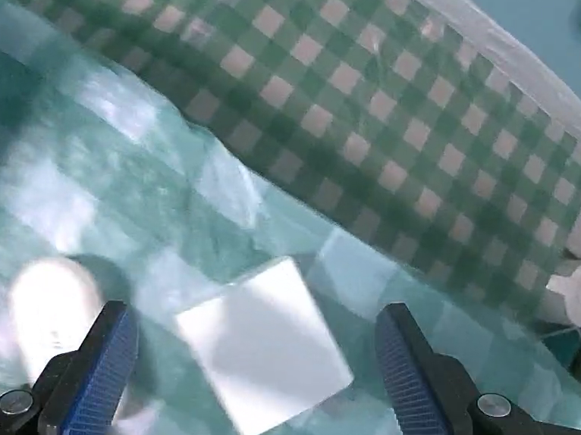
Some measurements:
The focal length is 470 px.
Operator: Straight-line distance, the green-checked cloth at pixel (277, 23) to the white square block at pixel (265, 344)?
1: 29.3 cm 2: 46.8 cm
Robot: 2: 46.8 cm
Operator: 2 cm: is the white square block at pixel (265, 344) wider than that?
1: No 2: Yes
Robot: 2: Yes
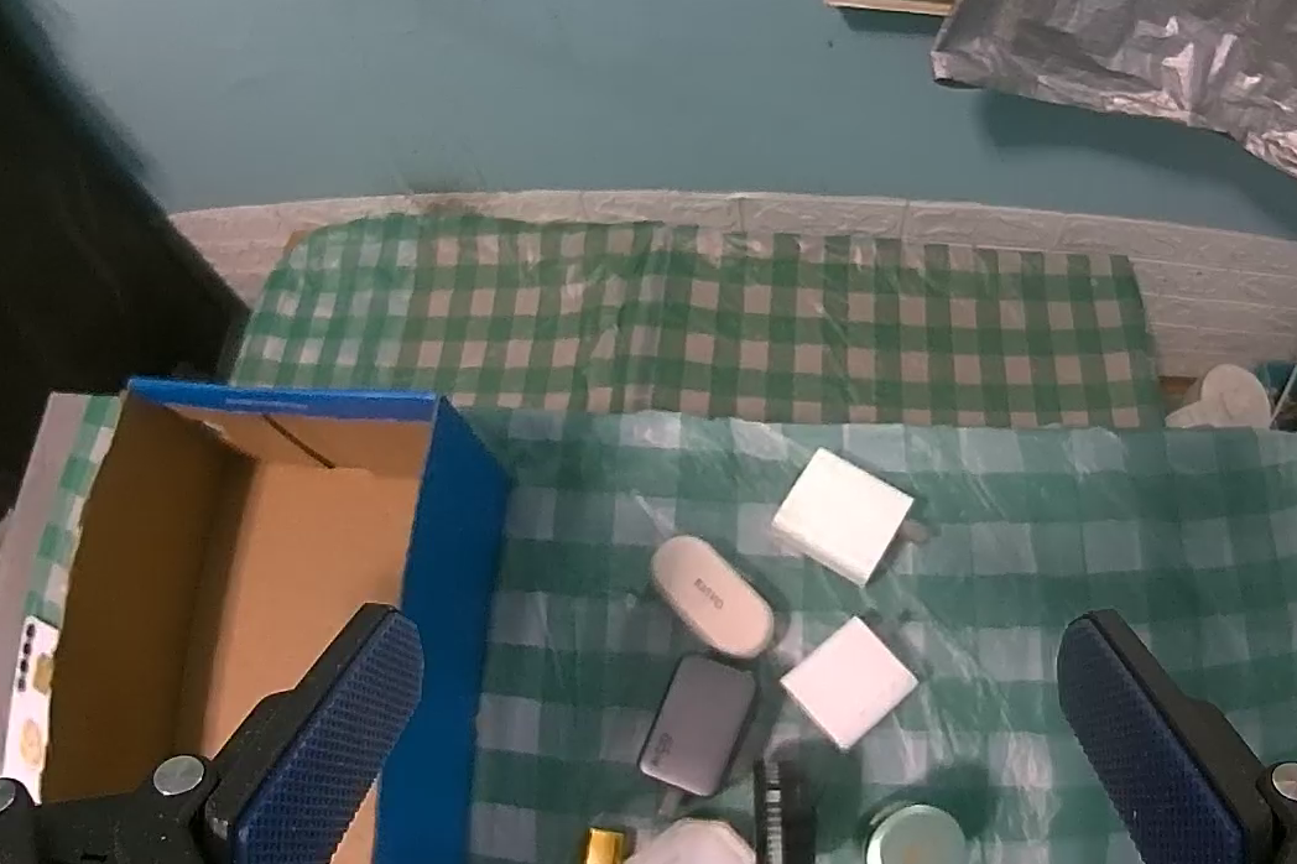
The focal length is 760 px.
Operator: Straight-line distance, the white oval case at pixel (713, 594) to the dark grey charger at pixel (698, 724)?
1: 3.2 cm 2: 4.6 cm 3: 6.6 cm 4: 9.4 cm
Robot: 3: 6.6 cm
Operator: 5 cm: is the white oval case at pixel (713, 594) wider than that?
1: Yes 2: No
Robot: 2: No
